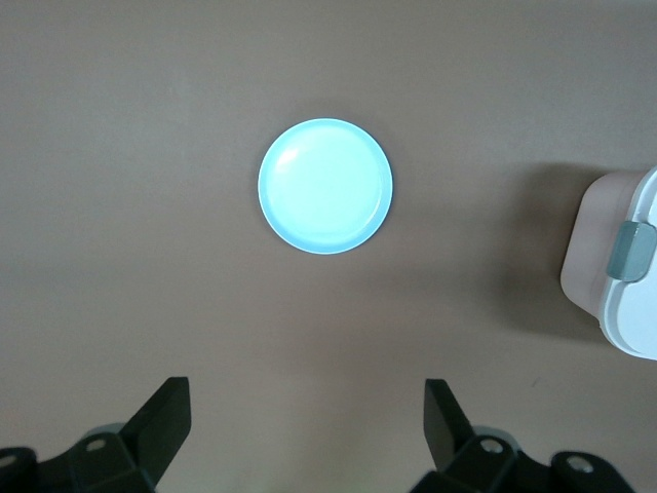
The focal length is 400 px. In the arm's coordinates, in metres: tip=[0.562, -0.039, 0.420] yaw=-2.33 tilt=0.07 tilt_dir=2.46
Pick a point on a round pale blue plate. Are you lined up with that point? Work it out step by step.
Round pale blue plate: at (324, 180)
Going straight down, the gripper lands at: (323, 248)
Gap right in the picture ≈ 0.005 m
Gap up in the picture ≈ 0.096 m
Picture right, in the arm's axes = (cos(yaw), sin(yaw)) = (cos(-2.33), sin(-2.33)) = (-0.688, -0.725)
Picture up, in the arm's axes = (-sin(yaw), cos(yaw)) = (0.725, -0.688)
Move = gap right × picture right + gap up × picture up = 0.005 × (-0.688, -0.725) + 0.096 × (0.725, -0.688) = (0.066, -0.070) m
Target = tip + move = (0.562, -0.039) + (0.066, -0.070) = (0.628, -0.109) m
Distance to move = √(0.066² + (-0.070)²) = 0.096 m
Lined up (within 0.02 m)? 0.096 ≥ 0.02, so no
